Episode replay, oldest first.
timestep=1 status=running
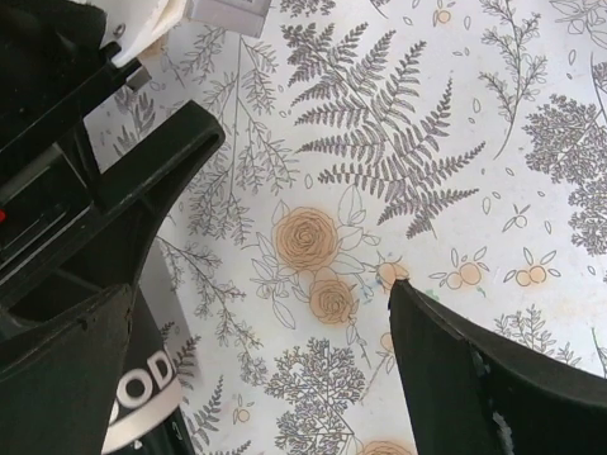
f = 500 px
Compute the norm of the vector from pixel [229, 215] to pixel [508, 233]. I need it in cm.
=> 16.7 centimetres or so.
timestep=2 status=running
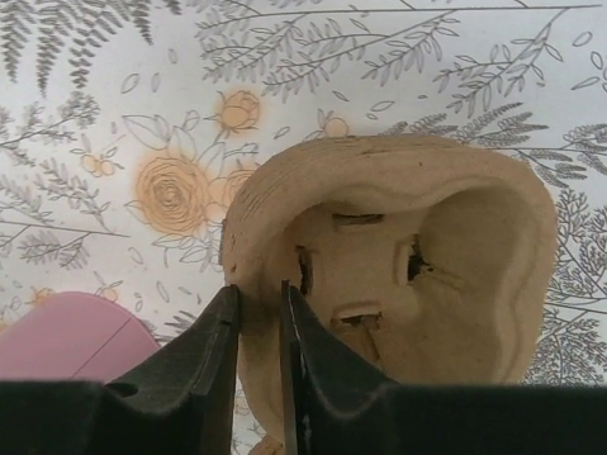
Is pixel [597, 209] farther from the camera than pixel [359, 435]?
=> yes
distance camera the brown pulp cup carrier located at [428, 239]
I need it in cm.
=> It's roughly 19.2 centimetres from the lens.
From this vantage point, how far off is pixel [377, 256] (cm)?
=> Close to 19.0 centimetres.
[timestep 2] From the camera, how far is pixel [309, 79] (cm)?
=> Depth: 21.5 centimetres.
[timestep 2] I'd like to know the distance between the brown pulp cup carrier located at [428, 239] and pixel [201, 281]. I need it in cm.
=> About 12.6 centimetres, straight-line.
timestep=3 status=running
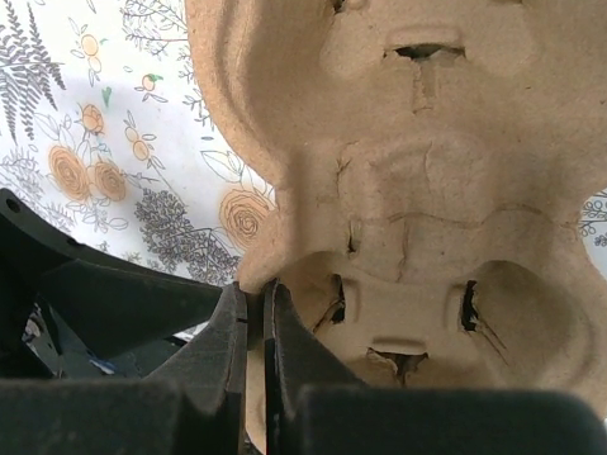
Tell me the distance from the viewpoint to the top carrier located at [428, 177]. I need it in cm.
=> About 11.8 centimetres from the camera.
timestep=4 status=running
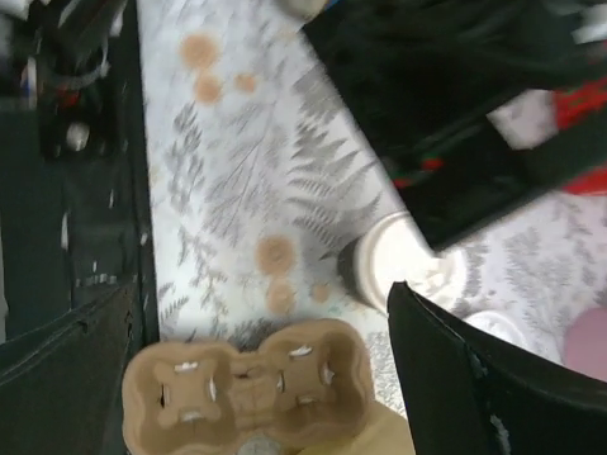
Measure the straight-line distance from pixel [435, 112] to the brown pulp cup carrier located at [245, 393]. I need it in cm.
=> 30.6 centimetres
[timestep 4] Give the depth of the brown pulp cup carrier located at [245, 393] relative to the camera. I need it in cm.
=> Roughly 41.8 centimetres from the viewpoint.
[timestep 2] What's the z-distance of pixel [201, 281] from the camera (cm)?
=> Somewhere near 26.2 centimetres.
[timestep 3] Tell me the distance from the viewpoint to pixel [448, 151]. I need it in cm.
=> It's 11.5 centimetres away.
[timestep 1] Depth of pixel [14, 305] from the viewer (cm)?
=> Approximately 16.0 centimetres.
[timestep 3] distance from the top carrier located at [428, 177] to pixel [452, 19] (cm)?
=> ~4.2 centimetres
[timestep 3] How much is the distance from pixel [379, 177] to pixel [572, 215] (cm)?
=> That's roughly 4.6 centimetres.
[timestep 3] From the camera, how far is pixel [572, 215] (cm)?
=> About 11.9 centimetres.
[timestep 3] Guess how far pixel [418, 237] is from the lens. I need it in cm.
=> About 12.6 centimetres.
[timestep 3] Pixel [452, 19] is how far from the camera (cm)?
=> 12.8 centimetres or so.
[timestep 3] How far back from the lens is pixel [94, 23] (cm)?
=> It's 24.8 centimetres away.
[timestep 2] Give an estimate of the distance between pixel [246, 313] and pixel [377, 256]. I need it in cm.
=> My estimate is 6.4 centimetres.
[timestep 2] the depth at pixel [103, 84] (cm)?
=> That's 23.4 centimetres.
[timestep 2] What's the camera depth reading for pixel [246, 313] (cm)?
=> It's about 14.6 centimetres away.
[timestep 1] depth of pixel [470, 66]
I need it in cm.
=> About 30.6 centimetres from the camera.
